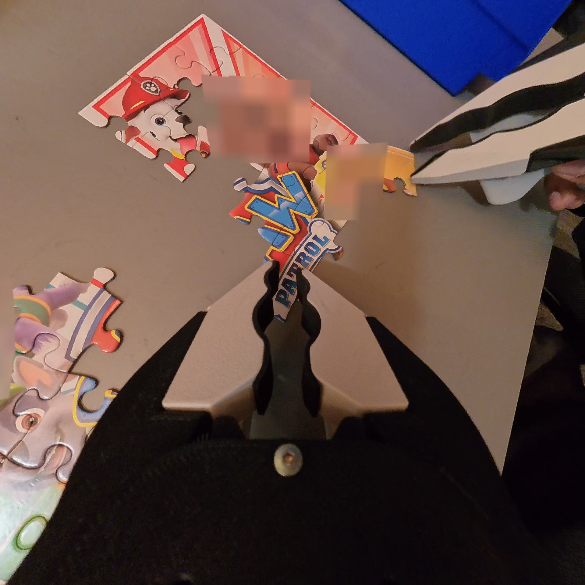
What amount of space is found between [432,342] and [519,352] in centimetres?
8.1

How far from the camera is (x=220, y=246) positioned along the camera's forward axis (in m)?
0.148

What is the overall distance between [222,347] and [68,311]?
0.321 ft

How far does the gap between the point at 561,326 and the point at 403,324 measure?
28.7cm

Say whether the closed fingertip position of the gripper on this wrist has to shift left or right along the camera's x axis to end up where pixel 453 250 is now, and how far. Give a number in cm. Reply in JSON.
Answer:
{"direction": "right", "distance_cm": 12.8}

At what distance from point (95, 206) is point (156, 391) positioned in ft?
0.401

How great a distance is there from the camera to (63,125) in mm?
137

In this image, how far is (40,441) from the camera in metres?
0.110

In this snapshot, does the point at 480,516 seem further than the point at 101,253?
No

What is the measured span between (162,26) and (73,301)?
0.619 ft

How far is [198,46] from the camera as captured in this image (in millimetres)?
169

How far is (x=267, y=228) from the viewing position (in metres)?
0.158

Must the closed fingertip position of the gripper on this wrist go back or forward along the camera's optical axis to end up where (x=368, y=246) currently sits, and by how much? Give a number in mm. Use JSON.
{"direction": "forward", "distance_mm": 23}

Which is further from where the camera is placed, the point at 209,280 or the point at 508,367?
the point at 508,367

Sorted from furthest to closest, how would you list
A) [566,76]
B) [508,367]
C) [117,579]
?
1. [508,367]
2. [566,76]
3. [117,579]

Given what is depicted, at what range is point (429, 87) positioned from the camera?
0.223 meters

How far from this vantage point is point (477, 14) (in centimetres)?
17.7

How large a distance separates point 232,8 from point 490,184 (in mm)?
228

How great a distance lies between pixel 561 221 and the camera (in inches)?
9.36

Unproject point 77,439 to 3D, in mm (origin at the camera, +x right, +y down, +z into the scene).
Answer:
(-99, 68, 114)

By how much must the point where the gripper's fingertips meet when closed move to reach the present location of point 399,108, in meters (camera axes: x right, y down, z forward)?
(0.091, -0.142, 0.056)

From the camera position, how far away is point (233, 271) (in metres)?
0.148

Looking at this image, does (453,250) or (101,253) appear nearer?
(101,253)

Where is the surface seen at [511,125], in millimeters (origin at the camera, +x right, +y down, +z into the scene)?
(154, -118, 173)

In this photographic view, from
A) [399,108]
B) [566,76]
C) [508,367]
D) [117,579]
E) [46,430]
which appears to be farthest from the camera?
[399,108]

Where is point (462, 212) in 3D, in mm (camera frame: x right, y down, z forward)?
(142, -67, 205)

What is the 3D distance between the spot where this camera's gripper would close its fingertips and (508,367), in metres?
0.182
